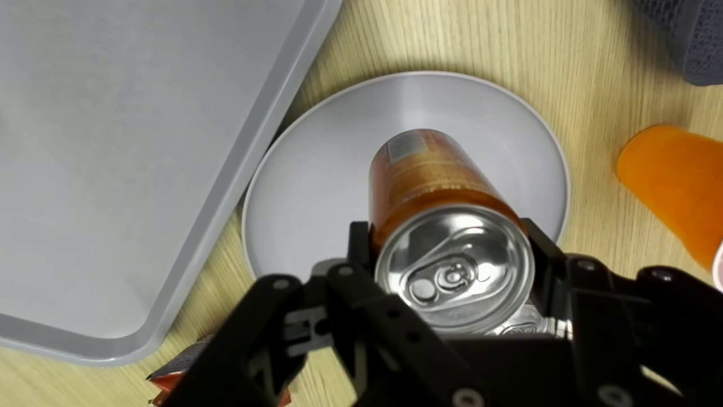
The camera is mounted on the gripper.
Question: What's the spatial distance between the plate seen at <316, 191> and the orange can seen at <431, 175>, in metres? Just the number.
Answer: 0.175

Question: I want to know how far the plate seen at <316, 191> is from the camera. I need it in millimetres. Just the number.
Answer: 319

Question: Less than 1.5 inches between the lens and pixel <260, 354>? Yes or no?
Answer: No.

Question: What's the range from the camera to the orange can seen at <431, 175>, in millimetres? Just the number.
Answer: 156

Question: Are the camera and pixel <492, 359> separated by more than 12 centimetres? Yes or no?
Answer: No.

